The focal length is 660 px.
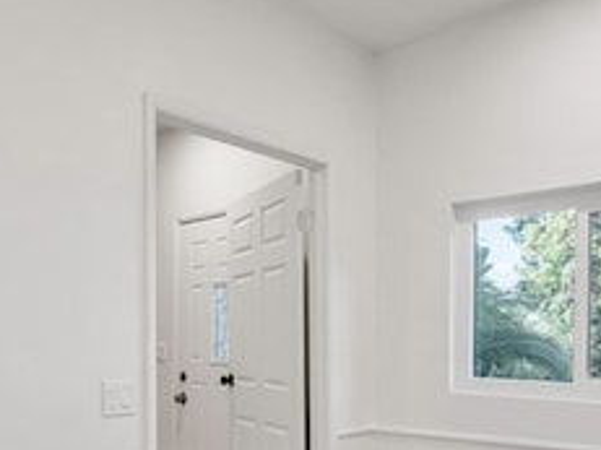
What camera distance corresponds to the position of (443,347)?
3069 mm

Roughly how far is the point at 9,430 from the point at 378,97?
242 centimetres

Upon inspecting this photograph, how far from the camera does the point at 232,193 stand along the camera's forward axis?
4.28m

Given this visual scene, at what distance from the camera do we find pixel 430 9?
126 inches

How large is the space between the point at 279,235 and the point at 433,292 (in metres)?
0.85

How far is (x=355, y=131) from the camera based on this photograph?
3.41 m

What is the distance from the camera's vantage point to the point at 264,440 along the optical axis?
135 inches

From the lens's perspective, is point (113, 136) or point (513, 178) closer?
point (113, 136)

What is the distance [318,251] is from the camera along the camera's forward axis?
3178 millimetres

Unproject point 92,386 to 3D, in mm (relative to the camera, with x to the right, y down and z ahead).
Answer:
(-688, 549, 2163)

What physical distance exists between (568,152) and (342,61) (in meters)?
1.19

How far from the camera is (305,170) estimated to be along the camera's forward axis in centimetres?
328

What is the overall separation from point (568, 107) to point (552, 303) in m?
0.82

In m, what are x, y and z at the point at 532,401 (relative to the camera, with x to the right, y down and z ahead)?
(1.01, 0.78, 2.73)

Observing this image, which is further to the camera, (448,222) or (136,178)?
(448,222)

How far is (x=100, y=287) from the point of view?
88.3 inches

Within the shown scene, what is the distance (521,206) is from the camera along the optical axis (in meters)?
3.00

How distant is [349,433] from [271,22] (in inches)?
75.2

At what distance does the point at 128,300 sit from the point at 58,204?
0.39 meters

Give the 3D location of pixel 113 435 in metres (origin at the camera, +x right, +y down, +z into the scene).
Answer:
(-0.64, 0.73, 2.19)
